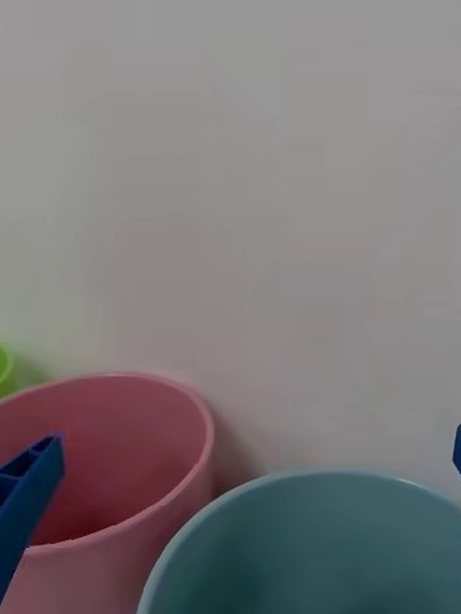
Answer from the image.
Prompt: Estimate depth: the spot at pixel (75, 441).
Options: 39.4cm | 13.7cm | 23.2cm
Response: 39.4cm

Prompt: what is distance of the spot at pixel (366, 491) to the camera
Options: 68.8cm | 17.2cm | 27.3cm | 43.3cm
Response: 27.3cm

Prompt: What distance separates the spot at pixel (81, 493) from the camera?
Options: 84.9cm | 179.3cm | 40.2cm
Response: 40.2cm

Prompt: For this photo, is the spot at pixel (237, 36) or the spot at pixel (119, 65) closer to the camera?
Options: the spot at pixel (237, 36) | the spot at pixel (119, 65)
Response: the spot at pixel (237, 36)

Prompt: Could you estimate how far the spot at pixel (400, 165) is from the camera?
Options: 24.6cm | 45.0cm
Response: 24.6cm

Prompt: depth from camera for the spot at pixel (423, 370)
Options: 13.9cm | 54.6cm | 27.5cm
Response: 27.5cm

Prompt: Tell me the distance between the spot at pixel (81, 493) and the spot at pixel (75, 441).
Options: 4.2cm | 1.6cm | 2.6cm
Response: 4.2cm

